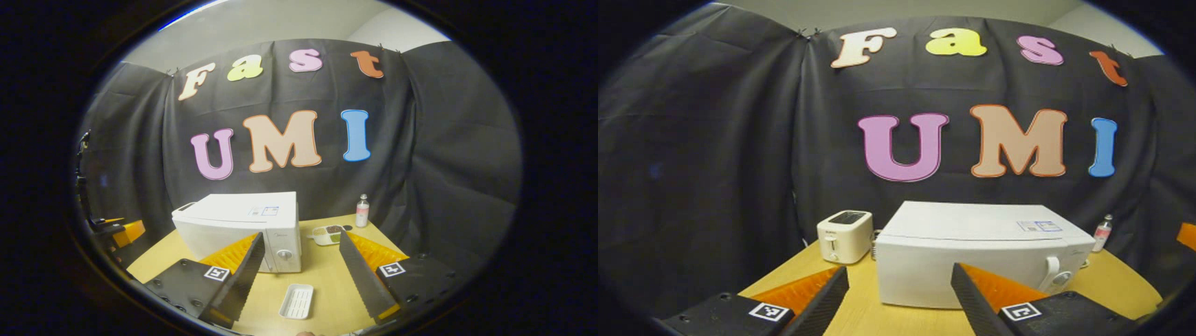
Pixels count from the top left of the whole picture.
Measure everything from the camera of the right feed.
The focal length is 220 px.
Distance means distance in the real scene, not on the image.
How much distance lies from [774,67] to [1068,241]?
3.670 feet

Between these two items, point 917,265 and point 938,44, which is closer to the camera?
point 917,265

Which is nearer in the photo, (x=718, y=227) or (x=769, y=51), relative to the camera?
(x=718, y=227)

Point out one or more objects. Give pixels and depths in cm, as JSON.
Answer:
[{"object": "shut microwave", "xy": [979, 257], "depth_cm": 32.2}, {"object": "toaster", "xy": [845, 235], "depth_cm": 55.5}]

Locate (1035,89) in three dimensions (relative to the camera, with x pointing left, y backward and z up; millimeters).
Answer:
(-485, -619, 329)

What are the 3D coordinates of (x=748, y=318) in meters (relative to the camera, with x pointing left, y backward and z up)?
(0.060, -0.051, -0.065)

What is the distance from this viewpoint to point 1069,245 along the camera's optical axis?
282 mm

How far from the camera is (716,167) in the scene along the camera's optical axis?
519 mm

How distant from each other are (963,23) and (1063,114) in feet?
1.81

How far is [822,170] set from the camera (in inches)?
32.69

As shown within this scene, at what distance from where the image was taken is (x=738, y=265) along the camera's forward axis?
53.9 centimetres

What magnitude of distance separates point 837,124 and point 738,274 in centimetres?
74.9

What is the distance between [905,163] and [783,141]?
0.51 m

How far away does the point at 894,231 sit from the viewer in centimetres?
39.5

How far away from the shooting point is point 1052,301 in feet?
0.20

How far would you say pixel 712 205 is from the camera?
19.32 inches

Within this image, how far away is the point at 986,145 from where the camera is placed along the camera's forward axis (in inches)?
25.96

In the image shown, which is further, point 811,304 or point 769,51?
point 769,51
